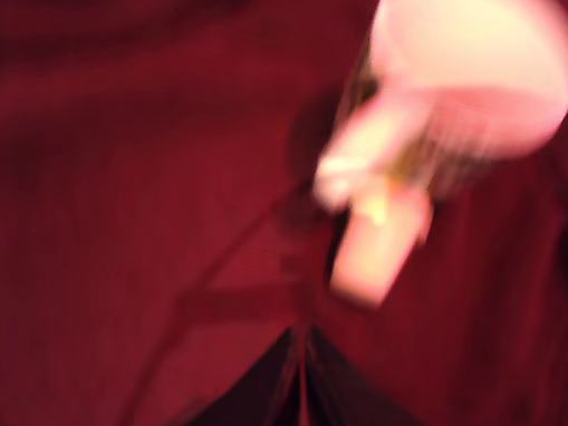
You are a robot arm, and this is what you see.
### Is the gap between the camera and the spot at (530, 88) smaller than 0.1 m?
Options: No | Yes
No

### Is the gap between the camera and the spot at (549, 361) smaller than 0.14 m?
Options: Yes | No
No

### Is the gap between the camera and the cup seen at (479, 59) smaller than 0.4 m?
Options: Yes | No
Yes

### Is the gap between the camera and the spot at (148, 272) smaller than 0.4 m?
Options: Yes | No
Yes

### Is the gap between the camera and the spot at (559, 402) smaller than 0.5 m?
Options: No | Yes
Yes

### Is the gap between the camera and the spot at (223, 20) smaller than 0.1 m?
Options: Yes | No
No

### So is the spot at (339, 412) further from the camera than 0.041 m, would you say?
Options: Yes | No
Yes

